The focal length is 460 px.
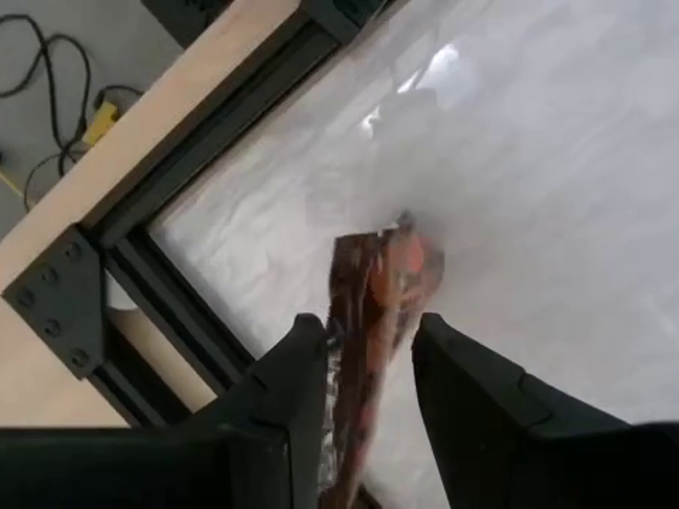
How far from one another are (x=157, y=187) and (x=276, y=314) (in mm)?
85

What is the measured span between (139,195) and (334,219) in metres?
0.093

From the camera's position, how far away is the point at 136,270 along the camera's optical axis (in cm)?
22.5

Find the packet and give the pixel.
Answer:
[375,304]

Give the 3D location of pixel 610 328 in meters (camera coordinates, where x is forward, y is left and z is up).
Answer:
(0.216, -0.126, -0.035)

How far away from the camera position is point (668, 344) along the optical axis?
0.702 ft

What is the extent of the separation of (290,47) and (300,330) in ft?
0.452

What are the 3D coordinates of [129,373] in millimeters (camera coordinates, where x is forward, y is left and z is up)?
(242, 113, -64)

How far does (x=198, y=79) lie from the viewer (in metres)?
0.208

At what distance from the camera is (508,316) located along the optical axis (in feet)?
0.724

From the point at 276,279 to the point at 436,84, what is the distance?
0.387 feet

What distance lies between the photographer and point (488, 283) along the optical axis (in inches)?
8.58

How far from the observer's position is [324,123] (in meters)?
0.209

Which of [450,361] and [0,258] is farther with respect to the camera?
[0,258]

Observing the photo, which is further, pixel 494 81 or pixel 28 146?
pixel 28 146

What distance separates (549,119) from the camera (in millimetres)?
197

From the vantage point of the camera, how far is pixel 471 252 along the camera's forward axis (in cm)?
21.5

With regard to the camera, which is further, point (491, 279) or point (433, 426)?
point (491, 279)
